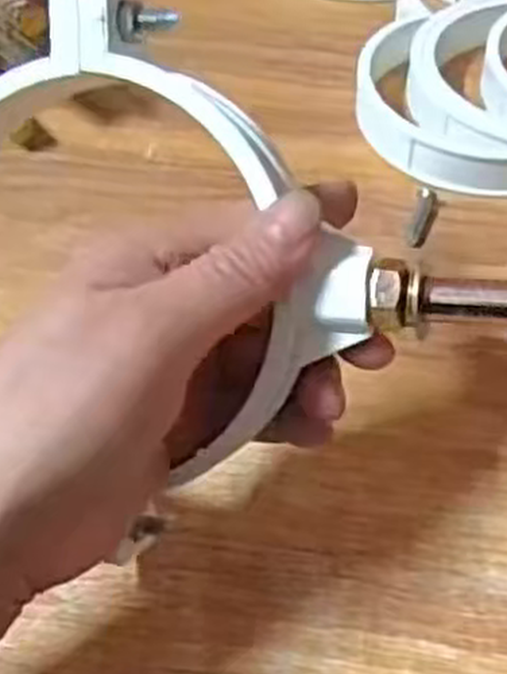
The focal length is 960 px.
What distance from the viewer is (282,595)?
0.941 ft

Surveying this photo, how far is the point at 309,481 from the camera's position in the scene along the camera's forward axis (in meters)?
0.31

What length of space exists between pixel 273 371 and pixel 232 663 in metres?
0.09

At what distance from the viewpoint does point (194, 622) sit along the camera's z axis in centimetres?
28.3

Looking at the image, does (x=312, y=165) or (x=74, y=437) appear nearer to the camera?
(x=74, y=437)

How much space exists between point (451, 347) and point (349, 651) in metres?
0.12

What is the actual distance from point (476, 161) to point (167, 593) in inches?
8.67

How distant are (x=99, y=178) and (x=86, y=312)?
22.2 cm

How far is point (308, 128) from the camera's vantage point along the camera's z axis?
439 mm

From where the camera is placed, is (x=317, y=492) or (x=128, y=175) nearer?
(x=317, y=492)

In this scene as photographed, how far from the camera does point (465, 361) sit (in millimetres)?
341

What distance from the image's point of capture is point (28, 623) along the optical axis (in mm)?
284

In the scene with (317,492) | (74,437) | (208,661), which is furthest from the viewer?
(317,492)

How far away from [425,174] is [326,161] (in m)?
0.04

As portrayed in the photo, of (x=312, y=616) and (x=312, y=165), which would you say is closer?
(x=312, y=616)

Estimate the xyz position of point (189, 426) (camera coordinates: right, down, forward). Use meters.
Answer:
(-0.017, 0.024, 0.258)

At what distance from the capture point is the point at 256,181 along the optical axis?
0.781ft

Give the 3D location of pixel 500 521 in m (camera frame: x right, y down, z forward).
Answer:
(0.080, 0.059, 0.301)

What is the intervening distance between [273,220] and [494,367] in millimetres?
142

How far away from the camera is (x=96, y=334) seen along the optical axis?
20.9 cm

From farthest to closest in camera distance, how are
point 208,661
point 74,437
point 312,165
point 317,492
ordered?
point 312,165, point 317,492, point 208,661, point 74,437

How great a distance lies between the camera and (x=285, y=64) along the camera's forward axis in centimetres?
47.4

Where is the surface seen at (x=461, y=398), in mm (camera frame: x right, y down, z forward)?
(74, 22, 332)
